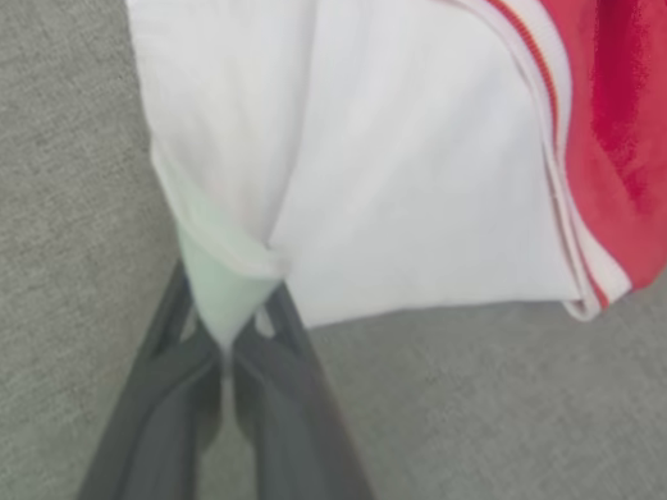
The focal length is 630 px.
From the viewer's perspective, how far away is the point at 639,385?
17.7 centimetres

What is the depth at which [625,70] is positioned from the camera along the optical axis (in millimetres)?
174

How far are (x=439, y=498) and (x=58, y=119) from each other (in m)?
0.139

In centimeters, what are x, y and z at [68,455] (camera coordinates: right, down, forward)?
(-6.3, 4.9, 14.6)

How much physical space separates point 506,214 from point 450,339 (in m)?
0.039

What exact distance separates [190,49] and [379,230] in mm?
55

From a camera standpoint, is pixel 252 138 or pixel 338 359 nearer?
pixel 252 138

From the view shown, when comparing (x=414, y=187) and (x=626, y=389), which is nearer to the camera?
(x=414, y=187)

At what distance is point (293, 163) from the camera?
0.420 feet

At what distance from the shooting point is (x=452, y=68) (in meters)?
0.143

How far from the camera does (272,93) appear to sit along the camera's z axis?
12.5cm

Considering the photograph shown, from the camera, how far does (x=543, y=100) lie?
15.0 cm

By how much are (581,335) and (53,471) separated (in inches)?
5.42

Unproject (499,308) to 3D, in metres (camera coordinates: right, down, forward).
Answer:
(0.043, 0.015, 0.173)

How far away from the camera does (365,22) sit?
0.145m

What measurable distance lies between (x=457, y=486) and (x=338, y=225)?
0.254 feet

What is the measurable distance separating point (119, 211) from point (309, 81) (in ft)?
0.205

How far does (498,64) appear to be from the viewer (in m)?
0.145

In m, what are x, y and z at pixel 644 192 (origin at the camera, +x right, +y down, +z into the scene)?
(0.077, -0.015, 0.166)

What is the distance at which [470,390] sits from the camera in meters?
0.168

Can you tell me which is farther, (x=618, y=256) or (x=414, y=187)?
(x=618, y=256)
